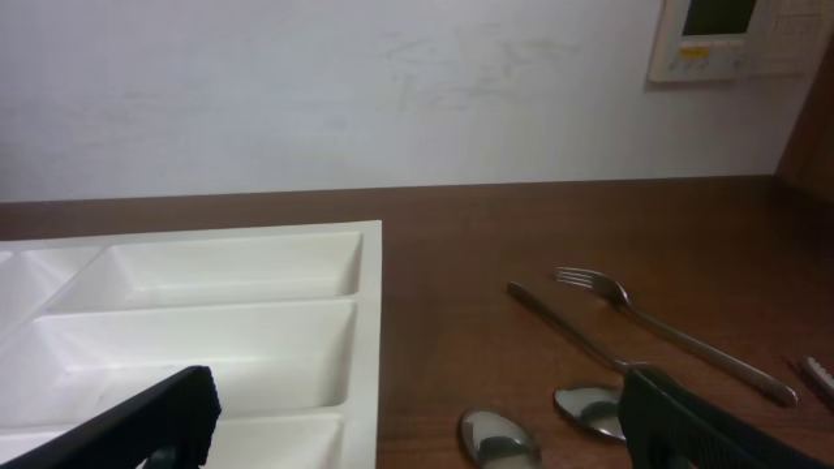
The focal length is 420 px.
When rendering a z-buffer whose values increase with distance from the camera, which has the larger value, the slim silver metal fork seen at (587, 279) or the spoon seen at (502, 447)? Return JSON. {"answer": "the slim silver metal fork"}
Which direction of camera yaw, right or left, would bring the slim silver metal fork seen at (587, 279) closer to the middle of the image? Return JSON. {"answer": "right"}
